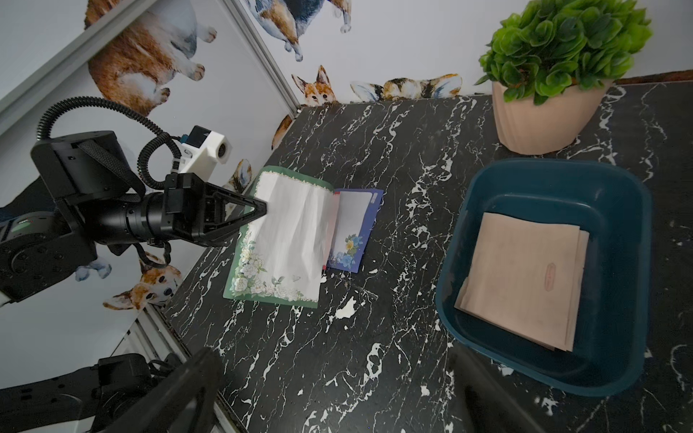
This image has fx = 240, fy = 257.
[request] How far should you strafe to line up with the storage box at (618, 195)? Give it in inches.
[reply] 12.7 in right
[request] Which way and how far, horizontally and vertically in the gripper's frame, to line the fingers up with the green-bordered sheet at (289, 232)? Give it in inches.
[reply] 2.6 in left; 2.9 in down
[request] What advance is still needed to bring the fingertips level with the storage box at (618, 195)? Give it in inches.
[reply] 7.9 in
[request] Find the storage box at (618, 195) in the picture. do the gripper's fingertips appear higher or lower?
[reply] lower
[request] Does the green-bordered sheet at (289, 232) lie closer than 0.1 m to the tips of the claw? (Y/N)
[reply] N
